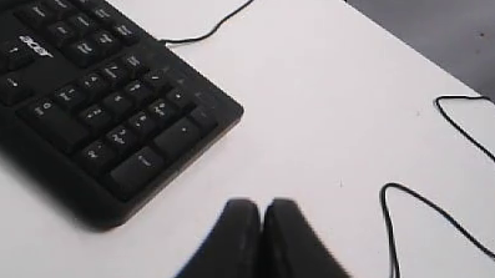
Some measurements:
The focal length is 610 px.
How much approach distance remains between the fingertips and the keyboard at (67, 85)? I need it in cm. A rough figure will do. Spell it out.
Answer:
twenty-three centimetres
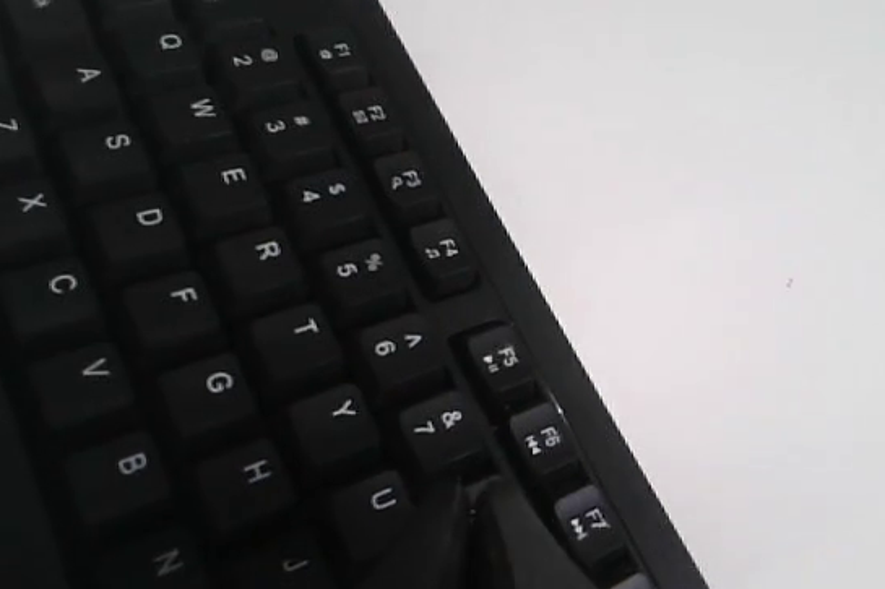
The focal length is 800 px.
How much approach distance remains between the fingertips and the keyboard at (244, 307)? I need it in cm. A rough figure will do. Spell it out.
Answer:
five centimetres
